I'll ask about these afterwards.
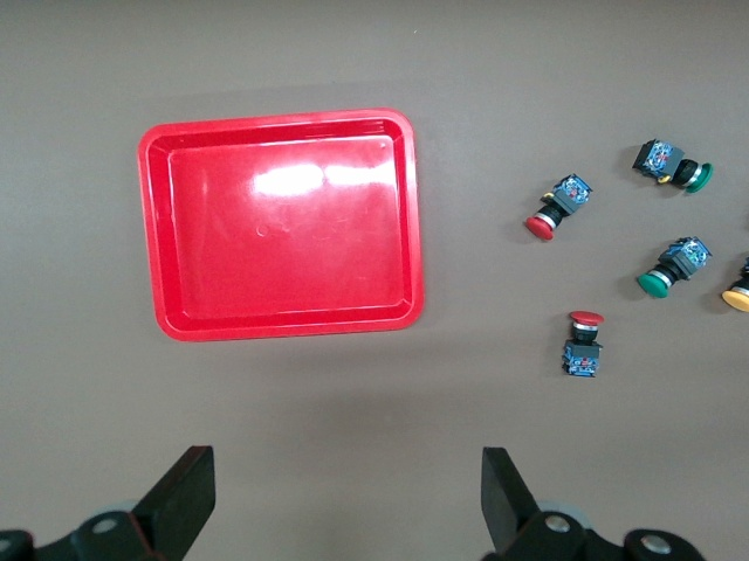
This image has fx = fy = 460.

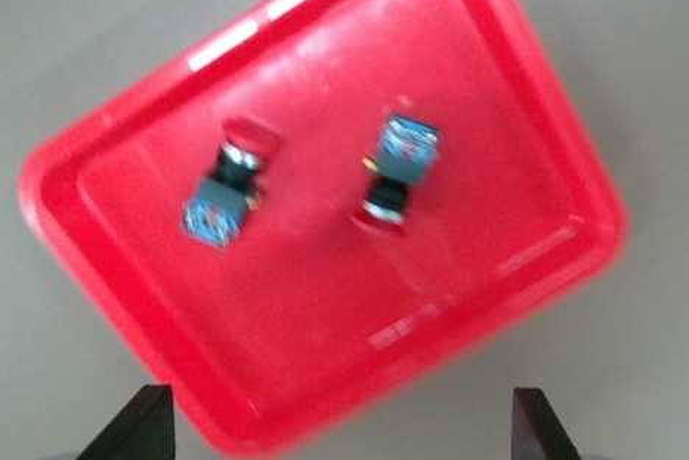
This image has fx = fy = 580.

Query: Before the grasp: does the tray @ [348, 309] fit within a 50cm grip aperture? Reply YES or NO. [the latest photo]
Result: YES
